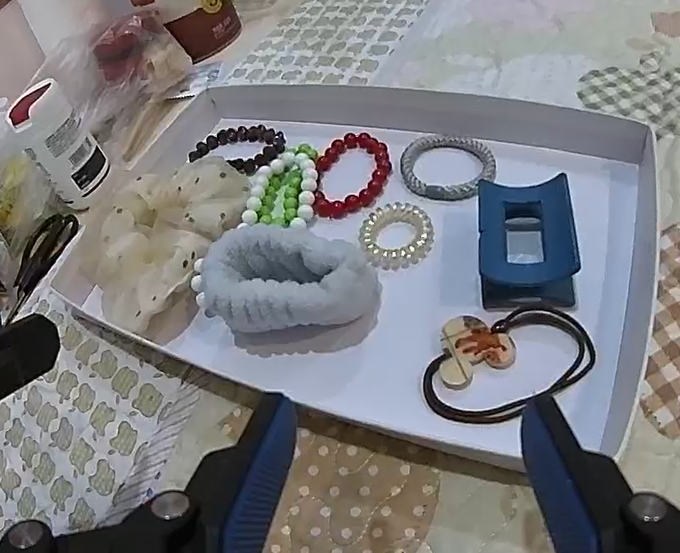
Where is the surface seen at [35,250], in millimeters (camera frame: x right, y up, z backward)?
(-267, 22, -393)

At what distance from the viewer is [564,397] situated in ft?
0.69

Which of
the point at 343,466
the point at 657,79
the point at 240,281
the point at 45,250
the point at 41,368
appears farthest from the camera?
the point at 45,250

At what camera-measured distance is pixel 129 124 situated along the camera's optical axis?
44.3 centimetres

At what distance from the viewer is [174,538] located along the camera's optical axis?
74 mm

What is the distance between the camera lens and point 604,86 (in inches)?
13.04

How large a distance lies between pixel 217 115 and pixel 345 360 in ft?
0.86

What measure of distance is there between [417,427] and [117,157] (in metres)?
0.36

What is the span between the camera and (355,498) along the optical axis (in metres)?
0.21

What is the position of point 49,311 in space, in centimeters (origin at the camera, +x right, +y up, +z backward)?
(-21.3, -2.5, -33.2)

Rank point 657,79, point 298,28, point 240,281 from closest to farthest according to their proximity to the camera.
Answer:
point 240,281 → point 657,79 → point 298,28

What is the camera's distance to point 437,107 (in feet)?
1.05

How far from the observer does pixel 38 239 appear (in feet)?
1.30

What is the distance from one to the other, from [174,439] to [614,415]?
0.704ft

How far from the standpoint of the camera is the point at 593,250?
25.0 cm

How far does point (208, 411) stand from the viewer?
0.847 feet

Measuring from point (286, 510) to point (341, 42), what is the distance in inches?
15.90

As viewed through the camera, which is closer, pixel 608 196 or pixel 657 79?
pixel 608 196

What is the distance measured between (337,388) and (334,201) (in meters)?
0.12

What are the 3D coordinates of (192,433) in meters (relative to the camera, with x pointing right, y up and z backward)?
(-0.078, -0.081, -0.252)

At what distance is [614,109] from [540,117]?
0.08m

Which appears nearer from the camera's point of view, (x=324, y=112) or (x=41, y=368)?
(x=41, y=368)

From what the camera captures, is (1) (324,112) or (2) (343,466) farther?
(1) (324,112)
